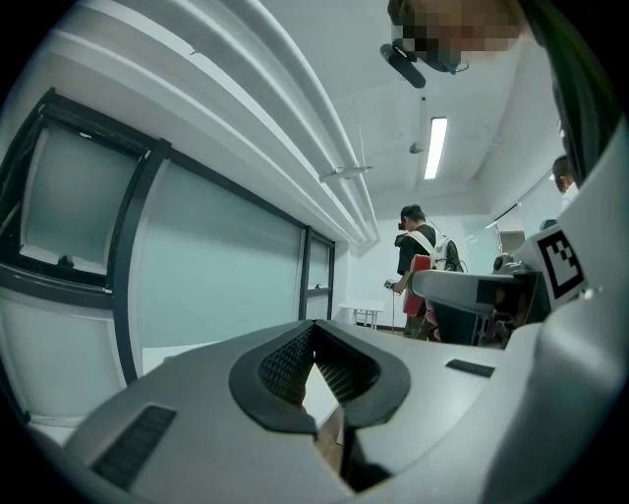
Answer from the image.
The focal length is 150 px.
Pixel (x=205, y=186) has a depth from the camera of 3 ft.
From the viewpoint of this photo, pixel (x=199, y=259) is 3 ft away.
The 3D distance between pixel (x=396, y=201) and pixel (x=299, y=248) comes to 10 ft.
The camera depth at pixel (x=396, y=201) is 11 ft.
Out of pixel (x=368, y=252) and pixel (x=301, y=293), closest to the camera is pixel (x=301, y=293).
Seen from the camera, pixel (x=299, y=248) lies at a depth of 6 ft.
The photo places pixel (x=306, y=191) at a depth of 5 ft.
